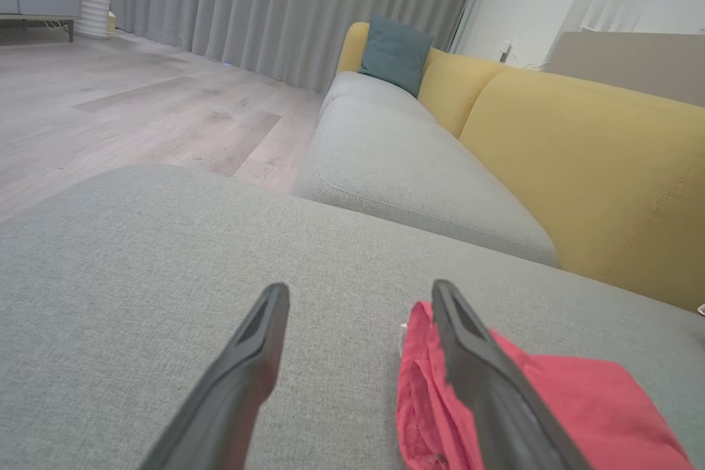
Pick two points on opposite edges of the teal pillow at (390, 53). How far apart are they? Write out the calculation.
Actual size: about 43.2 cm
Edge pixels: (366, 44), (423, 65)
Size in the image = sqrt((423 - 366)^2 + (65 - 44)^2) = 61 px
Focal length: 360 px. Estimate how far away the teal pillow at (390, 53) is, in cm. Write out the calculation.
Distance from the camera = focal length * actual size / size in the image = 360 * 43.2 / 61 = 255.0 cm
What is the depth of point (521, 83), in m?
1.24
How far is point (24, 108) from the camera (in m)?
1.30
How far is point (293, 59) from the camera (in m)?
3.39
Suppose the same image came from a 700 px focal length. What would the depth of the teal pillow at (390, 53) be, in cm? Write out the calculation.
Distance from the camera = focal length * actual size / size in the image = 700 * 43.2 / 61 = 495.7 cm
